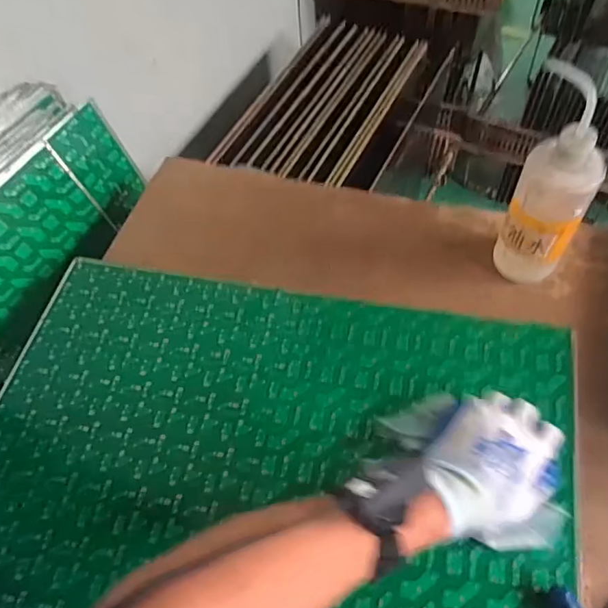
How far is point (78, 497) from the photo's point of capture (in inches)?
17.59

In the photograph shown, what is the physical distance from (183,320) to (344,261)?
21.3cm

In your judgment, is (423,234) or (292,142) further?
(292,142)

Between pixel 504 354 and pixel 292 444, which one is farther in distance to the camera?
pixel 504 354

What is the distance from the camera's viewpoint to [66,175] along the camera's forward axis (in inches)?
27.96

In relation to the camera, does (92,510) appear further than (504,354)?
No

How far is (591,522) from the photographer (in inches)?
15.90

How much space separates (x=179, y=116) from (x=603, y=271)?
85.9 cm

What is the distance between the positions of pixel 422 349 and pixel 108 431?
0.349m

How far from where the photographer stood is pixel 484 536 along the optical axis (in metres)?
0.389

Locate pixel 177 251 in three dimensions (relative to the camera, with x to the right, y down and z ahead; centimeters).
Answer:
(-15.9, -5.7, 63.0)

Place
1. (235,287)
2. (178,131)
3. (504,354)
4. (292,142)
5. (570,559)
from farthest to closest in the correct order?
(178,131)
(292,142)
(235,287)
(504,354)
(570,559)

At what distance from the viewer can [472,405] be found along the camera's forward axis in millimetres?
420

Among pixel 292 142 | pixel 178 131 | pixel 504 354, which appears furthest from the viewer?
pixel 178 131

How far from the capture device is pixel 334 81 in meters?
1.053

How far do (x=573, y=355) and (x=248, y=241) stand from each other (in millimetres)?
413

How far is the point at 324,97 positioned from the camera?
3.367ft

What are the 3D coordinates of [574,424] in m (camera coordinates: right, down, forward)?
(0.278, 0.125, 0.462)

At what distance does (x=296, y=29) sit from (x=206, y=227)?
0.912 metres

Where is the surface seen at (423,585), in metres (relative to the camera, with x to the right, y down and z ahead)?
(0.107, 0.251, 0.376)

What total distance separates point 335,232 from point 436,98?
0.744 metres

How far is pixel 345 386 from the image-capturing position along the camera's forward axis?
0.501 metres

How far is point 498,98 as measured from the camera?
5.226ft
